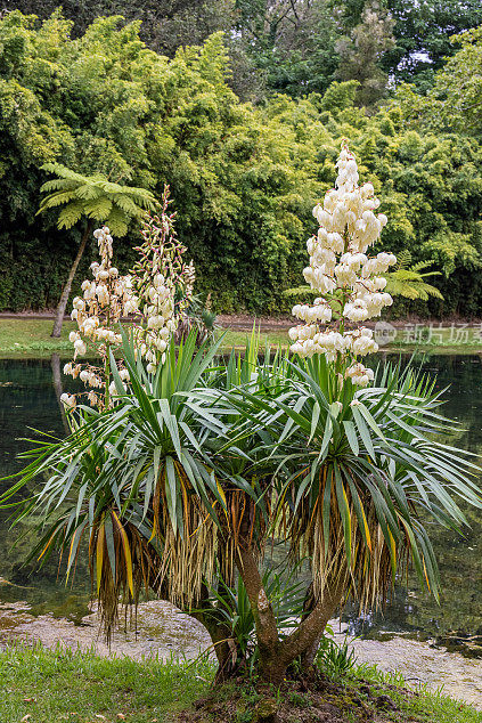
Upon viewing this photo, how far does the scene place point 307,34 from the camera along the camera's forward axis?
1380 inches

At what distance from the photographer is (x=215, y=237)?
66.3 ft

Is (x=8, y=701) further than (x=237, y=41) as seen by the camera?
No

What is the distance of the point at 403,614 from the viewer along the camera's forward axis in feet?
15.9

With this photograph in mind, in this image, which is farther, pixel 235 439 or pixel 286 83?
pixel 286 83

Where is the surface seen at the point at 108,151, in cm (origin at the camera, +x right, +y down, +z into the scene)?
(-280, -446, 1638)

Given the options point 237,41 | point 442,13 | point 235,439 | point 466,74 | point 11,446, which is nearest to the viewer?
point 235,439

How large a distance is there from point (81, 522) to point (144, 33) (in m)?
22.5

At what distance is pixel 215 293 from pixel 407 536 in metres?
17.6

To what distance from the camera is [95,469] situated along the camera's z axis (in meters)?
3.09

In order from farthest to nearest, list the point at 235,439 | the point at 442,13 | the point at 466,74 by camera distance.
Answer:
the point at 442,13, the point at 466,74, the point at 235,439

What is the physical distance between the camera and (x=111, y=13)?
22024 mm

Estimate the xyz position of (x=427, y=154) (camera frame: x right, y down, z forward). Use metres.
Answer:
(5.98, -6.62, 24.61)

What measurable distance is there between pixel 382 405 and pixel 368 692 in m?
1.29

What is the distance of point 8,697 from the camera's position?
3.17 meters

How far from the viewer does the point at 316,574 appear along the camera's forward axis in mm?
3056

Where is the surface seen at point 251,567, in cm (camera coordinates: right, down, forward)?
(4, 82, 313)

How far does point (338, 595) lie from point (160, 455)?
2.92ft

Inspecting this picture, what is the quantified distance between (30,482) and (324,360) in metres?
4.98

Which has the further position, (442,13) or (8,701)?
(442,13)

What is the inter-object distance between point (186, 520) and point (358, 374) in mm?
827

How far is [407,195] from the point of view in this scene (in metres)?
24.3

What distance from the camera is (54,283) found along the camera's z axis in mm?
18064
